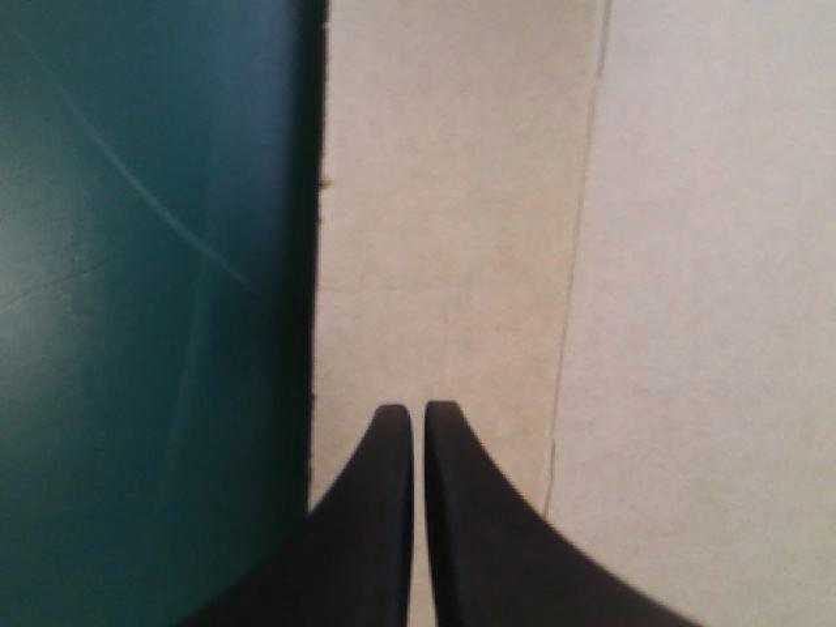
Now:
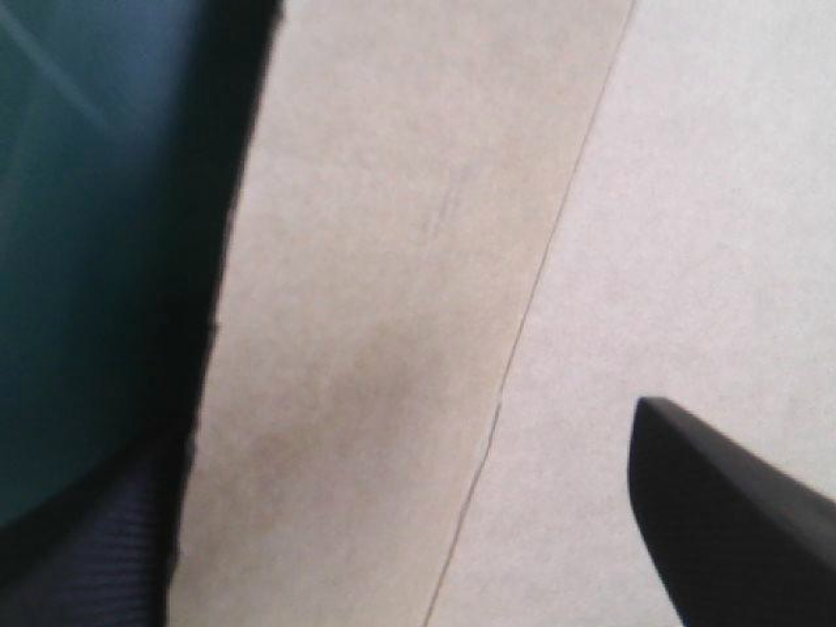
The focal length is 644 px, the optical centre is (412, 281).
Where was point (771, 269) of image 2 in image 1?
[787, 306]
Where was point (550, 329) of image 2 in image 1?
[584, 378]
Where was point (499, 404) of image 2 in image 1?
[553, 442]
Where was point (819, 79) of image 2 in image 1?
[785, 147]
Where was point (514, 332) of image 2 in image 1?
[552, 383]
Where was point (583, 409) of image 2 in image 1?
[631, 442]
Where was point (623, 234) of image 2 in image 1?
[631, 296]
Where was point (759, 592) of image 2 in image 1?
on the gripper
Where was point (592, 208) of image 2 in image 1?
[597, 281]
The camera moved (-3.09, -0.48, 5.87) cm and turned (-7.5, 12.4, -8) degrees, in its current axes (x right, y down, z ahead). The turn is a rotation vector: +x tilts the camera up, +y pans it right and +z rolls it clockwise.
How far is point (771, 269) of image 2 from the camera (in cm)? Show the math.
Same point in image 1: (787, 306)
Lens distortion: small
Corrected for the turn = (787, 306) rotated by (7.5, -12.4, 8) degrees = (618, 261)
Parallax in x = 618 - 771 = -153 px
Pixels from centre = 618 - 412 = 206 px
Depth = (focal length · move right - pixels from centre · move ahead) / parallax = (644 · (-3.09) - 206 · 5.87) / (-153) = (-1989.96 - 1209.22) / (-153) = -3199.18 / (-153) = 20.9 cm
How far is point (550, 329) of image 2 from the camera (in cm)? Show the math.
Same point in image 1: (584, 378)
Lens distortion: small
Corrected for the turn = (584, 378) rotated by (7.5, -12.4, 8) degrees = (431, 304)
Parallax in x = 431 - 550 = -119 px
Pixels from centre = 431 - 412 = 19 px
Depth = (focal length · move right - pixels from centre · move ahead) / parallax = (644 · (-3.09) - 19 · 5.87) / (-119) = (-1989.96 - 111.53) / (-119) = -2101.49 / (-119) = 17.7 cm
